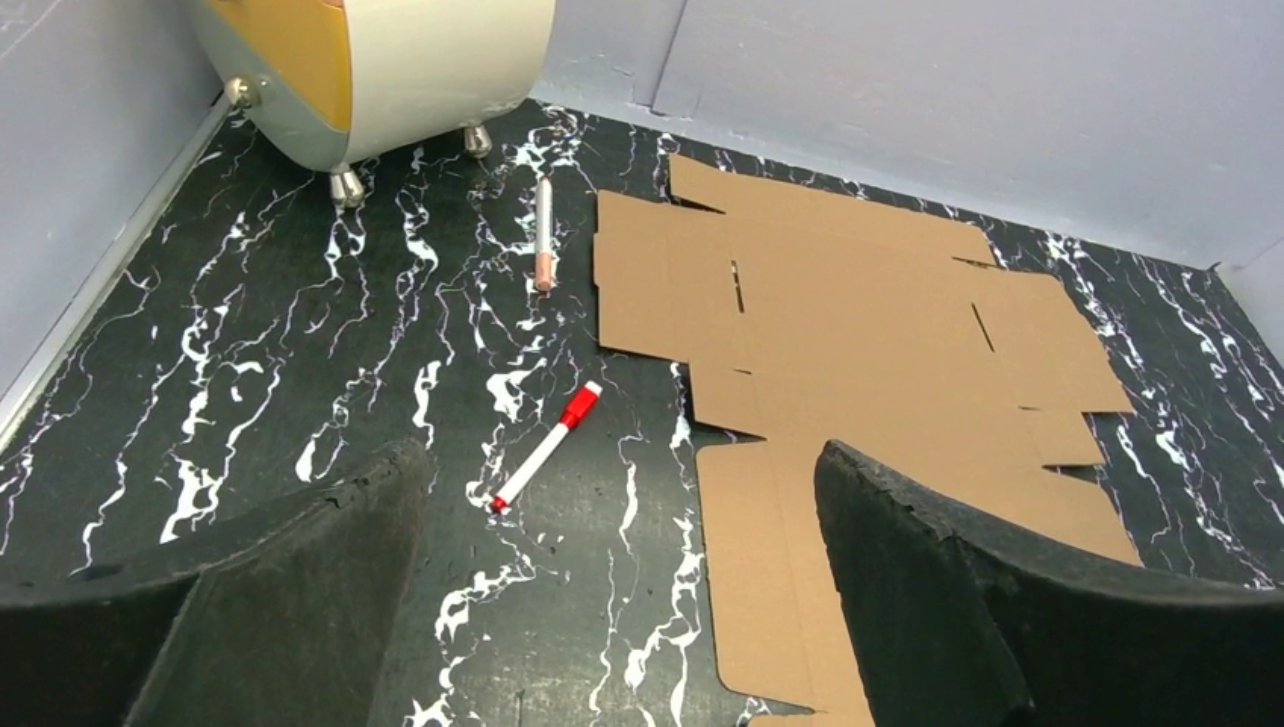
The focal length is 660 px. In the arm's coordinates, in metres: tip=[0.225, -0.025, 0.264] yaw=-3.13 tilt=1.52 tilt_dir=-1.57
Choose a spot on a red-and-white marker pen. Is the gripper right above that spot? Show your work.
Red-and-white marker pen: pixel (586, 397)
Going straight down, the gripper lands at: (497, 676)
Offset right in the image ≈ 0.038 m
Offset up in the image ≈ 0.177 m
Image right, in the arm's axes = (cos(yaw), sin(yaw)) = (cos(-3.13), sin(-3.13)) = (-1.000, -0.012)
Image up, in the arm's axes = (-sin(yaw), cos(yaw)) = (0.012, -1.000)
Move = offset right × image right + offset up × image up = 0.038 × (-1.000, -0.012) + 0.177 × (0.012, -1.000) = (-0.036, -0.177) m
Target = tip + move = (0.225, -0.025) + (-0.036, -0.177) = (0.189, -0.202) m
Distance to move = √((-0.036)² + (-0.177)²) = 0.181 m
Lined up (within 0.02 m)? 0.181 ≥ 0.02, so no
